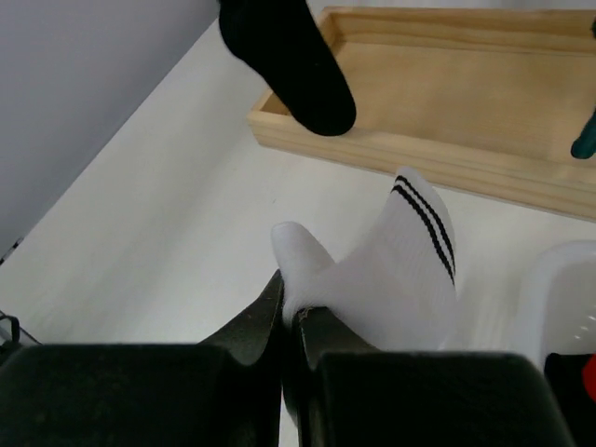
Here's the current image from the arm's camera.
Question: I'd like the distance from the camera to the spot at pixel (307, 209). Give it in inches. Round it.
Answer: 17 in

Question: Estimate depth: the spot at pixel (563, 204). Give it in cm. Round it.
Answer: 33 cm

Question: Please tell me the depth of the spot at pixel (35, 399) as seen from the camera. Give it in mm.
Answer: 31 mm

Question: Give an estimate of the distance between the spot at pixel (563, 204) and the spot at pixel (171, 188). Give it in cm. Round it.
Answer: 46 cm

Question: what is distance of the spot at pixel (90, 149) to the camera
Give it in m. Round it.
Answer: 0.66 m

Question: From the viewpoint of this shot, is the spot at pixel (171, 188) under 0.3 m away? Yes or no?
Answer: no

